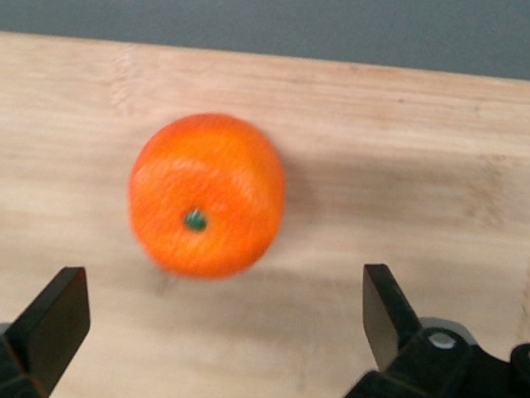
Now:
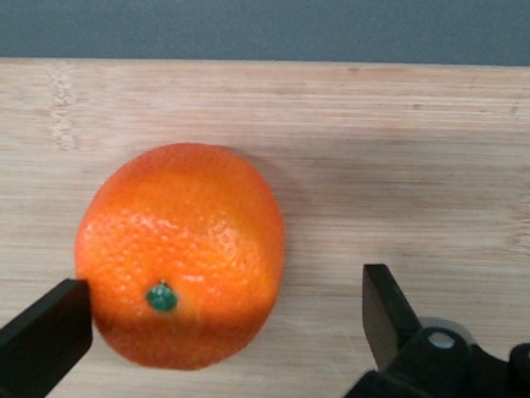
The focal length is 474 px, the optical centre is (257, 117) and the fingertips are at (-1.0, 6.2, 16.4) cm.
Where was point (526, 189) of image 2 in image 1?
[482, 173]
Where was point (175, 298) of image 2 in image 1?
[205, 221]
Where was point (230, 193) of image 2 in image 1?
[248, 147]
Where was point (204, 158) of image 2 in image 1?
[230, 124]
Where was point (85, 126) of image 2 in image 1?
[138, 97]
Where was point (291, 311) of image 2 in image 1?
[288, 257]
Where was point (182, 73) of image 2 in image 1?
[218, 61]
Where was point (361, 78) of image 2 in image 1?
[359, 75]
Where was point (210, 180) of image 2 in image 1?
[233, 137]
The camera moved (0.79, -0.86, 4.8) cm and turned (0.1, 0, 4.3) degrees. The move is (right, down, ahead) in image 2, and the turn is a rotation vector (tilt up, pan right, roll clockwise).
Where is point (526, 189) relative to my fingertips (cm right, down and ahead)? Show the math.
Match in image 1: (482, 173)
Lens distortion: small
Without the rotation = (482, 173) rotated by (-0.1, 0, -4.3) degrees = (486, 157)
Disparity in x = 486 - 526 = -40 px
Pixels from centre = 486 - 257 = 229 px
Depth = (focal length × move right - pixels from centre × move ahead) / disparity = (474 × 0.79 - 229 × 4.8) / (-40) = (374.46 - 1099.2) / (-40) = -724.74 / (-40) = 18.1 cm
Right of the camera = (x - centre x) × depth / focal length = (526 - 257) × 18.1 / 474 = 10.3 cm
Down from the camera = (y - centre y) × depth / focal length = (189 - 117) × 18.1 / 474 = 2.7 cm
Offset = (right, down, depth) - fingertips = (10.3, 2.7, 18.1) - (-1.0, 6.2, 16.4) = (11.3, -3.5, 1.7) cm
If I closed now, would that point be between the fingertips? no
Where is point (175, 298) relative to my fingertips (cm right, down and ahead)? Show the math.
Match in image 1: (205, 221)
Lens distortion: small
Without the rotation = (205, 221) rotated by (-0.1, 0, -4.3) degrees = (213, 225)
Disparity in y = 225 - 298 = -73 px
Pixels from centre = 225 - 117 = 108 px
Depth = (focal length × move down - pixels from centre × move ahead) / disparity = (474 × (-0.86) - 108 × 4.8) / (-73) = (-407.64 - 518.4) / (-73) = -926.04 / (-73) = 12.7 cm
Right of the camera = (x - centre x) × depth / focal length = (175 - 257) × 12.7 / 474 = -2.2 cm
Down from the camera = (y - centre y) × depth / focal length = (298 - 117) × 12.7 / 474 = 4.8 cm
Offset = (right, down, depth) - fingertips = (-2.2, 4.8, 12.7) - (-1.0, 6.2, 16.4) = (-1.2, -1.4, -3.7) cm
If I closed now, would that point be between the fingertips? maybe
